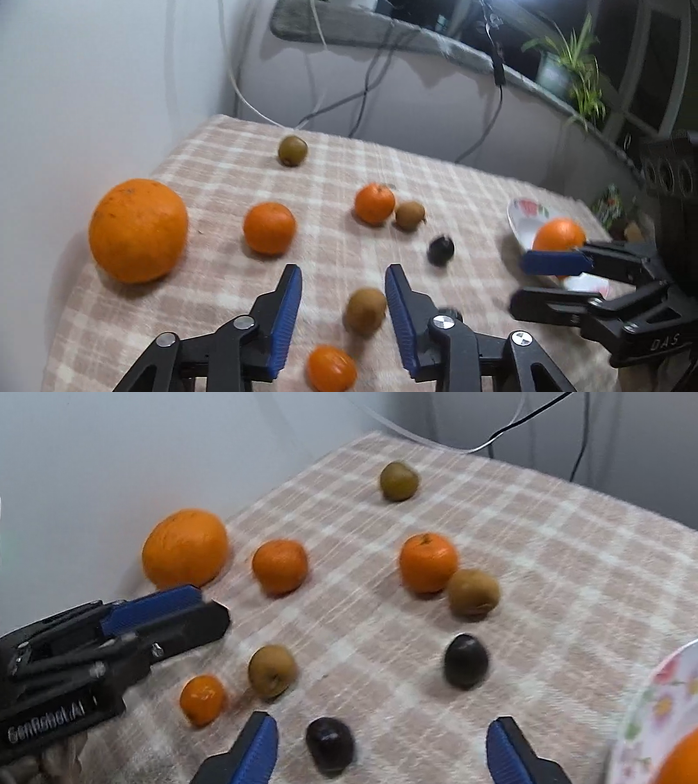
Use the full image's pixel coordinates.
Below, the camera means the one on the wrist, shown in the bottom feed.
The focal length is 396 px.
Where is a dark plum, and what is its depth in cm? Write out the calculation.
Position in the image: (331, 746)
Opposite edges: (319, 717), (343, 771)
Apparent size = sqrt((343 - 319)^2 + (771 - 717)^2) = 59 px
Physical size ≈ 2.6 cm
Distance from the camera = focal length * physical size / apparent size = 396 * 2.6 / 59 = 17.5 cm
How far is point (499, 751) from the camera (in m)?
0.102
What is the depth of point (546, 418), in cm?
40.3
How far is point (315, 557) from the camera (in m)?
0.286
